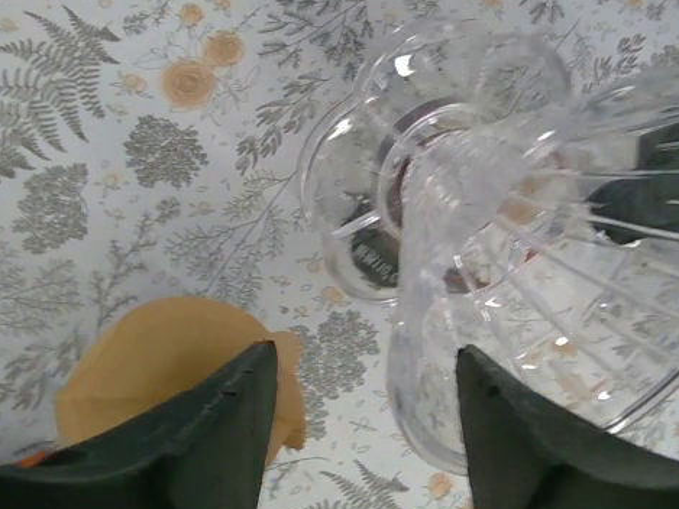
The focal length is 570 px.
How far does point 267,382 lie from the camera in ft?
0.418

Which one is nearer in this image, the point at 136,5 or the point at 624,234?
the point at 624,234

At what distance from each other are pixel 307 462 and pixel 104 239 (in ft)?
0.752

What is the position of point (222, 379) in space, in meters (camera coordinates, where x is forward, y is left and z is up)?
(0.111, 0.023, -0.025)

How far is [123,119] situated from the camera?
0.451 m

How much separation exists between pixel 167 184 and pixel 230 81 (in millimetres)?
98

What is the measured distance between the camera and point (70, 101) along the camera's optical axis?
0.448 m

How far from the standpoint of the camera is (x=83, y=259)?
43.3 centimetres

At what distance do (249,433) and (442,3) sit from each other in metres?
0.474

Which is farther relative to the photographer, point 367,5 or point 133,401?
point 367,5

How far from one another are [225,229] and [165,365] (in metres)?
0.170

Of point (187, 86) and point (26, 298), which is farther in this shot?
point (187, 86)

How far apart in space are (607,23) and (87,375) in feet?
1.687

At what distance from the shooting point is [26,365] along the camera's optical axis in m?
0.418

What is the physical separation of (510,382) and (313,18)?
43.9cm

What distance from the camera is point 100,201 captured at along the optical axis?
440mm

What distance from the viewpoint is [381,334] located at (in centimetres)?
44.9

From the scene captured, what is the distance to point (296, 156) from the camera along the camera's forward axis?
46.2cm

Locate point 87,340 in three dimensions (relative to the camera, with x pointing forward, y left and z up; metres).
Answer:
(0.425, 0.186, -0.064)

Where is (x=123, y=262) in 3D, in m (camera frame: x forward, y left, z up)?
(0.435, 0.163, -0.006)

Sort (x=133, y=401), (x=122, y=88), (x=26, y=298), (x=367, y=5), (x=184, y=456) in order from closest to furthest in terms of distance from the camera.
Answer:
(x=184, y=456) → (x=133, y=401) → (x=26, y=298) → (x=122, y=88) → (x=367, y=5)

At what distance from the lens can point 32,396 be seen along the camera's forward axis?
16.34 inches

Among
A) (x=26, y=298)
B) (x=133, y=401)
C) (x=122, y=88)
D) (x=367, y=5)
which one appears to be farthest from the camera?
(x=367, y=5)
